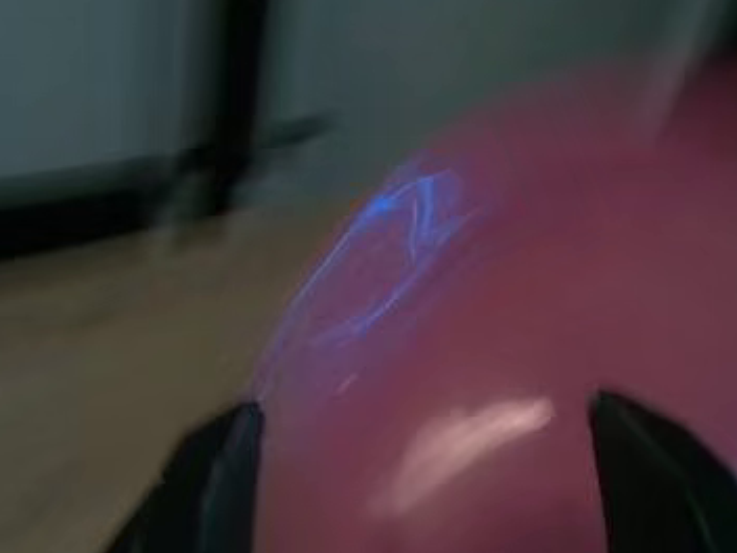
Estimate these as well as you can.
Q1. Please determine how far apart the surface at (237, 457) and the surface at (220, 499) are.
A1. A straight line from the surface at (237, 457) to the surface at (220, 499) would be 0.010 metres long.

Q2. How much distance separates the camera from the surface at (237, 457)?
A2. Looking through the camera, the surface at (237, 457) is about 0.096 metres away.

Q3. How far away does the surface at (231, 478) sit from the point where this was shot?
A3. In this image, the depth of the surface at (231, 478) is roughly 0.091 metres.

